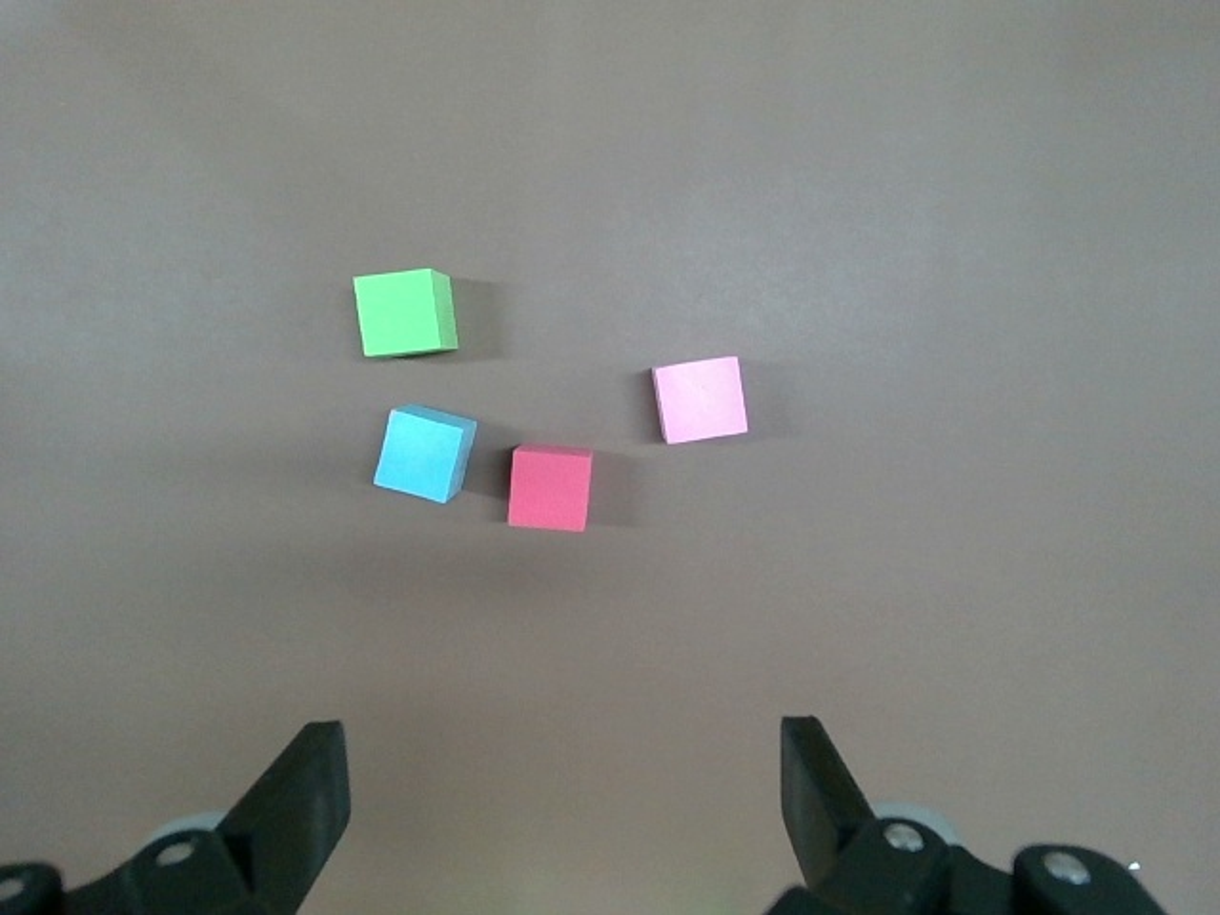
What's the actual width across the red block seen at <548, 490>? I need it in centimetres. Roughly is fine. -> Something like 6 cm.
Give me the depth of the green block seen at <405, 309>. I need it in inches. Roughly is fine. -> 22 in.
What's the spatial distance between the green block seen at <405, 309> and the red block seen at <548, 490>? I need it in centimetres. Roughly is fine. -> ~17 cm
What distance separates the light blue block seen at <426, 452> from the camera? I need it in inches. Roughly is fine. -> The light blue block seen at <426, 452> sits about 22 in away.
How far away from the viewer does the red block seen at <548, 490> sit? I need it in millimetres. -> Maybe 573 mm.
